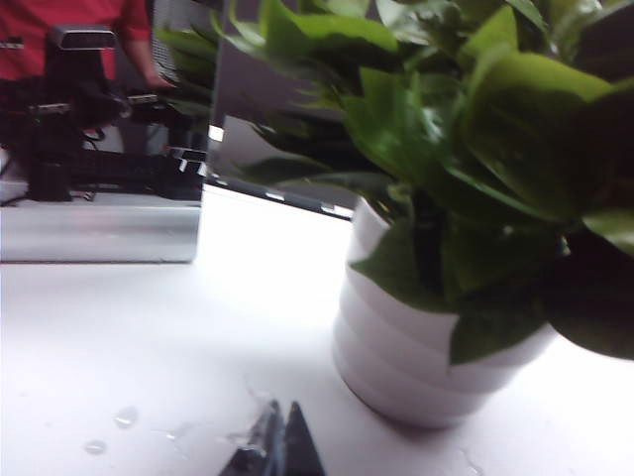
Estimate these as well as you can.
<question>Depth-wise, the spot at (158,361) or the spot at (410,110): which comes first?</question>
<answer>The spot at (410,110)</answer>
<question>How far off is the spot at (483,232) from whoever took this picture? Give it in centimetres. No need to be exact.</question>
<answer>15 centimeters</answer>
<question>Tell me how far it is between the spot at (614,63) and the spot at (574,347). Give it in centimetres. No need to be exact.</question>
<answer>34 centimeters</answer>
<question>how far apart the spot at (483,232) and the spot at (410,110)
Give it in centimetres. No need to be exact.</question>
<answer>5 centimeters</answer>
<question>am i right that the spot at (525,40) is further from camera than the spot at (574,347)
Answer yes or no.</question>
<answer>No</answer>
<question>From the spot at (126,455), how far is the spot at (525,40)? Give it in centimetres. No need to be exact.</question>
<answer>27 centimeters</answer>
<question>The spot at (614,63) — depth? Give it in centimetres. No need to be exact.</question>
<answer>16 centimeters</answer>
<question>what is distance of the spot at (126,455) to the camera
Give it in centimetres. No need to be exact.</question>
<answer>24 centimeters</answer>
